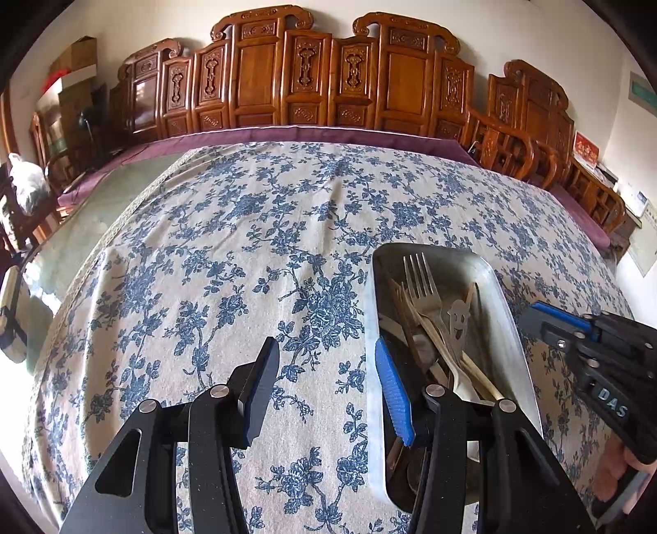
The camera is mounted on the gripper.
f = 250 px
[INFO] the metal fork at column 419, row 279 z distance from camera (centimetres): 21.8
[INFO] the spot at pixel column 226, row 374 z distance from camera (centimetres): 18.6
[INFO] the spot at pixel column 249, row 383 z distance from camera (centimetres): 8.2
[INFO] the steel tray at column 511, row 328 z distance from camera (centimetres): 16.4
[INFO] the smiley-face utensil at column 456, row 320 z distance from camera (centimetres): 18.9
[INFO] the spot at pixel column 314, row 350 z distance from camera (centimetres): 20.6
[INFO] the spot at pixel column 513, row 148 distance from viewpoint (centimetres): 63.2
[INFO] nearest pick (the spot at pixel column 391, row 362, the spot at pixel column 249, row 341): spot at pixel column 391, row 362
